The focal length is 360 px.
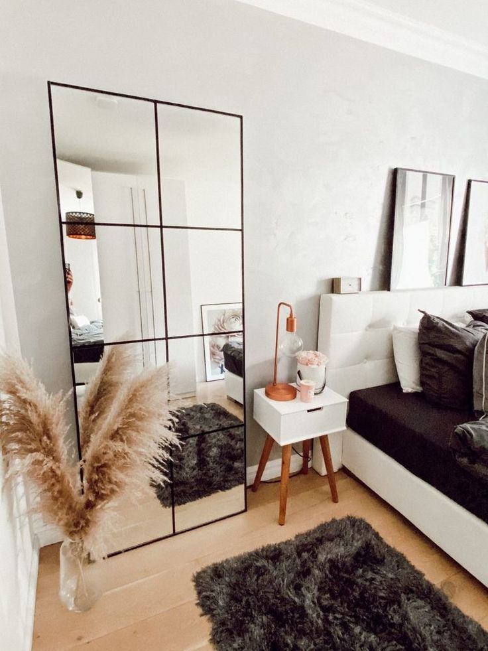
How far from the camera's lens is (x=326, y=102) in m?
1.87

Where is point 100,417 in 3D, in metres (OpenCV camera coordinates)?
(-0.56, 0.36, 1.39)

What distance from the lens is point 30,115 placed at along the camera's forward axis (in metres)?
1.34

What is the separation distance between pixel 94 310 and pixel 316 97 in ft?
5.03

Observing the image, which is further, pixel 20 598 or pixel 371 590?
pixel 371 590

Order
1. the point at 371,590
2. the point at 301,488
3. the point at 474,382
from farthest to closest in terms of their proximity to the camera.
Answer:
1. the point at 301,488
2. the point at 474,382
3. the point at 371,590

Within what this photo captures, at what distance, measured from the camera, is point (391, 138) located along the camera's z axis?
6.86 feet

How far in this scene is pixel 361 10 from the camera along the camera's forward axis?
180 centimetres

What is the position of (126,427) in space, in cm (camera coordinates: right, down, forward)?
(-37, 32, 112)

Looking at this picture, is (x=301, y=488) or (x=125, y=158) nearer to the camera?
(x=125, y=158)

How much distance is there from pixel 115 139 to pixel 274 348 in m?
1.26

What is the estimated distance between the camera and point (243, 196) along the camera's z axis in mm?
1721

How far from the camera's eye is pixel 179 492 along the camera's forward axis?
1776 mm

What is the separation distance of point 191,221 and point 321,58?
3.59 ft

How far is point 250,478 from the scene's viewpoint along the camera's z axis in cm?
206

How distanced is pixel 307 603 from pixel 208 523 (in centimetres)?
61

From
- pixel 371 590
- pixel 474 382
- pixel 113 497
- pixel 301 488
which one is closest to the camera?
pixel 113 497

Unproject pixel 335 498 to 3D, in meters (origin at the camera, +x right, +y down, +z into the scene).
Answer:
(0.49, 0.92, 1.92)

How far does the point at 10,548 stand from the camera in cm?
112

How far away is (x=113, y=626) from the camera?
130cm

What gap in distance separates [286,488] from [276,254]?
1.18m

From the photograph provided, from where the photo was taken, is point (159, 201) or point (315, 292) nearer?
point (159, 201)

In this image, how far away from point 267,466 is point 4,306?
1.57m
